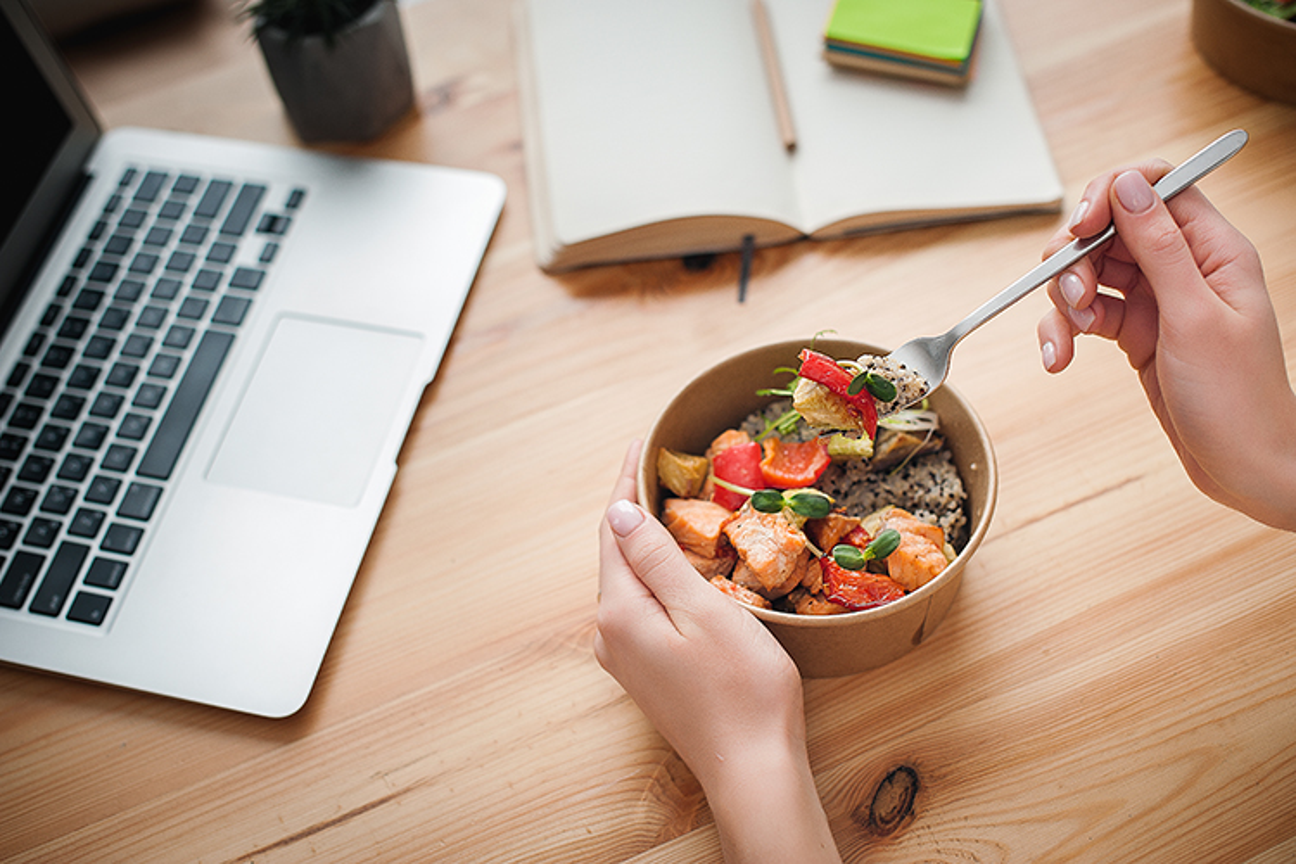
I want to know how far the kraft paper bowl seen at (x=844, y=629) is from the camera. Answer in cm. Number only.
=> 48.1
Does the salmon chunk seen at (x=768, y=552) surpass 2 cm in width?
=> yes
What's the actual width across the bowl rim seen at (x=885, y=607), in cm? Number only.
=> 13.5
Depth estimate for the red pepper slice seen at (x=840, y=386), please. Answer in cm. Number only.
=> 50.5
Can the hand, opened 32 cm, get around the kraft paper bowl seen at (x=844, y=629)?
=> yes
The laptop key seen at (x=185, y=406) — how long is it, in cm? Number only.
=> 8.5
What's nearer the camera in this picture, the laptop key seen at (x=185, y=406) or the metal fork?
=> metal fork
